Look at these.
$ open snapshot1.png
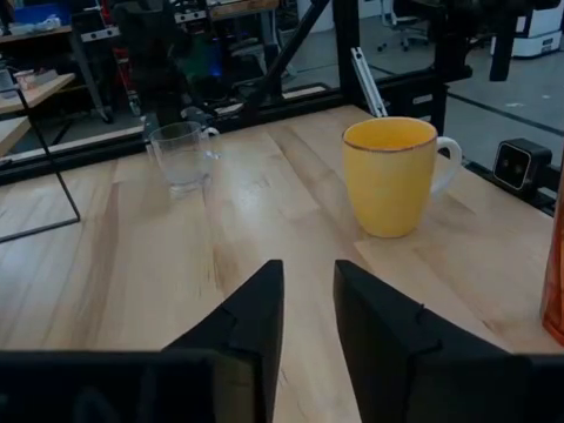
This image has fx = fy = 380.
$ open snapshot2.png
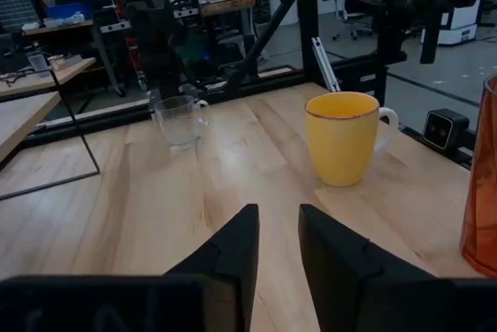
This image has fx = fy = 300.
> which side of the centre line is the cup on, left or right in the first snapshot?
right
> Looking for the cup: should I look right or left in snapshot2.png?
right
